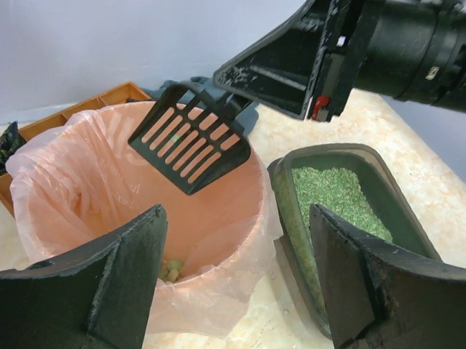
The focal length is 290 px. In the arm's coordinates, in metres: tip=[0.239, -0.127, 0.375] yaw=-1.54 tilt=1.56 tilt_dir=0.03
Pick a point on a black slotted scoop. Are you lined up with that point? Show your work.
Black slotted scoop: pixel (194, 145)
Where the gripper would land if lowered vertically: (217, 288)
Offset right in the picture ≈ -0.035 m
Offset up in the picture ≈ 0.137 m
Picture right, in the arm's axes = (cos(yaw), sin(yaw)) = (cos(-1.54), sin(-1.54)) = (0.031, -1.000)
Picture up, in the arm's axes = (-sin(yaw), cos(yaw)) = (1.000, 0.031)
Move = offset right × picture right + offset up × picture up = -0.035 × (0.031, -1.000) + 0.137 × (1.000, 0.031) = (0.136, 0.039) m
Goal = tip + move = (0.239, -0.127) + (0.136, 0.039) = (0.375, -0.088) m
Length of the move = √(0.136² + 0.039²) = 0.141 m
Lined up (within 0.02 m)? 0.141 ≥ 0.02, so no
